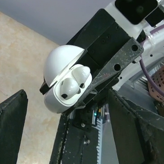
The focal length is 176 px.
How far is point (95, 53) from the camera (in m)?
0.21
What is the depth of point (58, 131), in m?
0.53
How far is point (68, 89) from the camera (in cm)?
12.2
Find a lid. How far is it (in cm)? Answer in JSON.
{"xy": [57, 59], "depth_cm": 12.2}
